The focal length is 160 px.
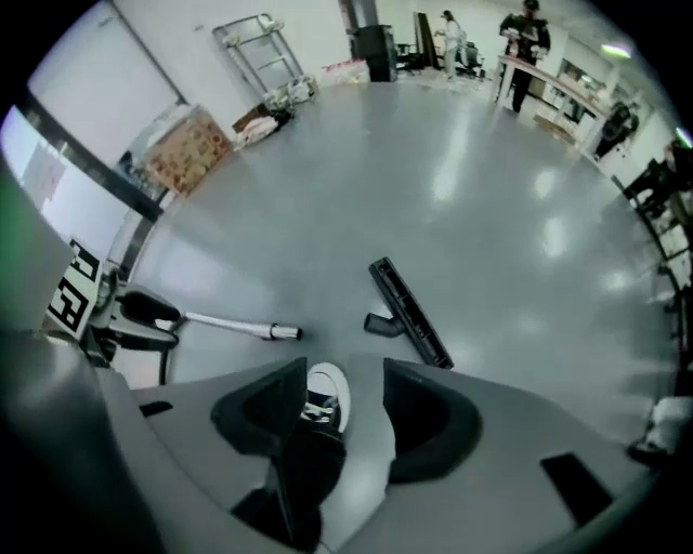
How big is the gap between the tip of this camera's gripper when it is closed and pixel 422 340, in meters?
0.247

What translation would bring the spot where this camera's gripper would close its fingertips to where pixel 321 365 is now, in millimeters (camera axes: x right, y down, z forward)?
(-49, 135, 231)

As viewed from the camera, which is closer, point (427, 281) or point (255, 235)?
point (427, 281)

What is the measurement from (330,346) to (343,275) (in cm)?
17.5

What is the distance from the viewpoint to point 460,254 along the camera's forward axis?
0.353 m

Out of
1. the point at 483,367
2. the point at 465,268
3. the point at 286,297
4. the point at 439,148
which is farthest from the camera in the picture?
the point at 439,148

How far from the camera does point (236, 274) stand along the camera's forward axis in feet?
1.659

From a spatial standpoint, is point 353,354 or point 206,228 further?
point 206,228

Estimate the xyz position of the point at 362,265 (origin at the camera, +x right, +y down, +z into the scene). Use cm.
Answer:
(4.0, -3.6, 40.9)

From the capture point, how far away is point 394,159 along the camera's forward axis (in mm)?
524

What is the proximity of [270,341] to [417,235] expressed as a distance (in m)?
0.478

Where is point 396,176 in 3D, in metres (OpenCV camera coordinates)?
(0.170, -0.348, 0.489)

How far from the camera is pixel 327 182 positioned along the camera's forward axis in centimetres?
55.2

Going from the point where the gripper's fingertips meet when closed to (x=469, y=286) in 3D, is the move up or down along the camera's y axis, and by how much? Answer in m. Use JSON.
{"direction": "up", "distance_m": 0.039}

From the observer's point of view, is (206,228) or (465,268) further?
(206,228)

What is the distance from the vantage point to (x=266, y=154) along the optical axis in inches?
30.61

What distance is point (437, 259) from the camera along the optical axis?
1.197ft

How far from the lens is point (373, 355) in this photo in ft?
1.099

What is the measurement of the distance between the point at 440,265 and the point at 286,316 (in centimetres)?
40.5

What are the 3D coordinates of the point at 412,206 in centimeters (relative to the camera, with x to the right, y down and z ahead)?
(19.0, -21.4, 43.4)

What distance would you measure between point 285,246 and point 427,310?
0.433 meters

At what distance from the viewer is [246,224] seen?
1.901 feet

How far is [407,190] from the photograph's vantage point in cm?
45.7

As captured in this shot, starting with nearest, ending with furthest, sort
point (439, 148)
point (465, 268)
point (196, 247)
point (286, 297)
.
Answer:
point (465, 268) < point (286, 297) < point (439, 148) < point (196, 247)

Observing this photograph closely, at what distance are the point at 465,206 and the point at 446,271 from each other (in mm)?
228

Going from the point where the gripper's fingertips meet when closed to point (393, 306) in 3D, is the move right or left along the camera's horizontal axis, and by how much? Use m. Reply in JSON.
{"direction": "right", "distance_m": 0.107}

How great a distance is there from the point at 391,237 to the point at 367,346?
27.7 centimetres
